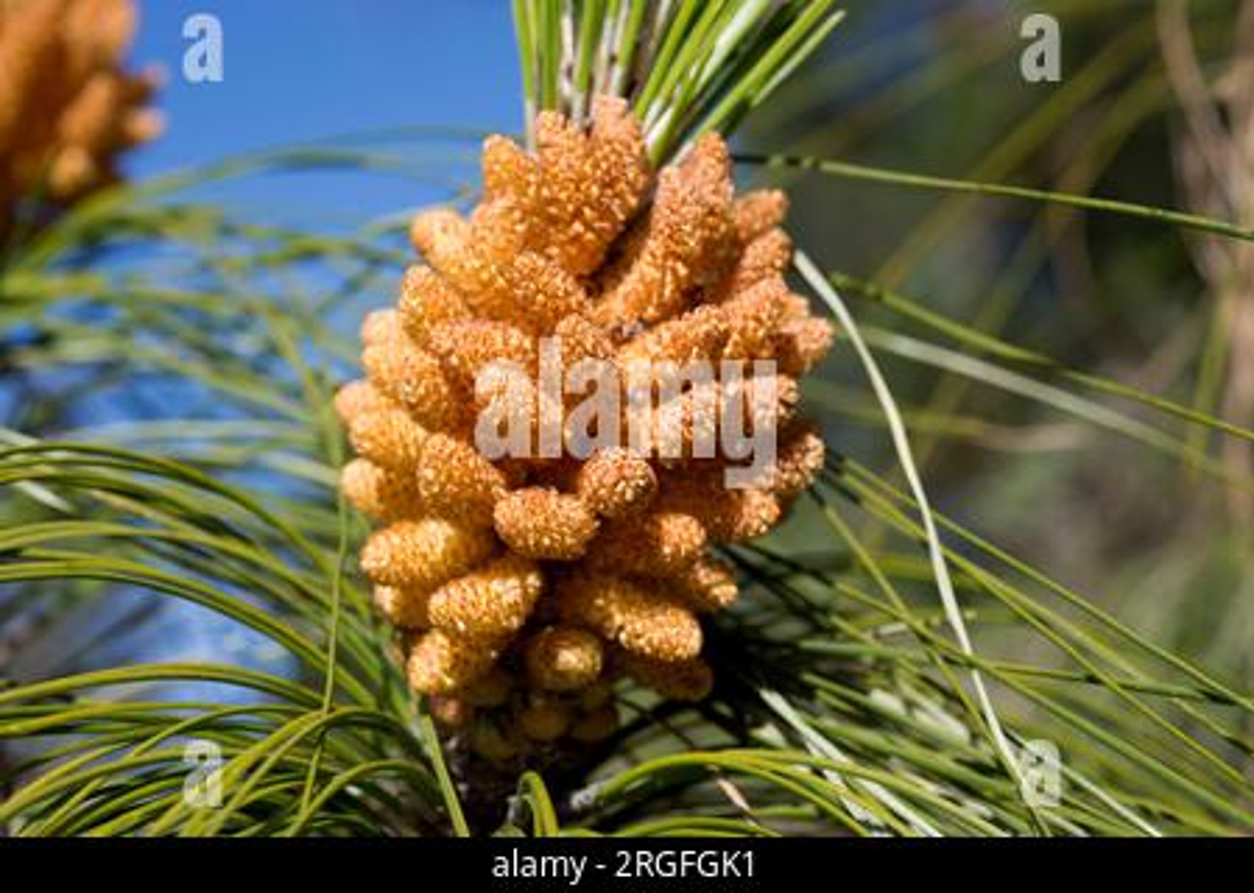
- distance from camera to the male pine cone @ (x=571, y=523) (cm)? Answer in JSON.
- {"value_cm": 28.7}
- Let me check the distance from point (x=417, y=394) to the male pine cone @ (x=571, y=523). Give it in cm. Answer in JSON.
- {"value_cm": 2.7}
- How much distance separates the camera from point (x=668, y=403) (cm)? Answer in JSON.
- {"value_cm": 29.2}
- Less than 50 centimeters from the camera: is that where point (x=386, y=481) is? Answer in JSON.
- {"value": true}
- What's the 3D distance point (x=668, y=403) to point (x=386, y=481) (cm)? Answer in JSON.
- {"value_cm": 4.2}
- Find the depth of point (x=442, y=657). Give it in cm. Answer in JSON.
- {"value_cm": 29.8}
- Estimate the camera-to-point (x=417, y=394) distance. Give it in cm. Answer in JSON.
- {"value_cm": 29.2}
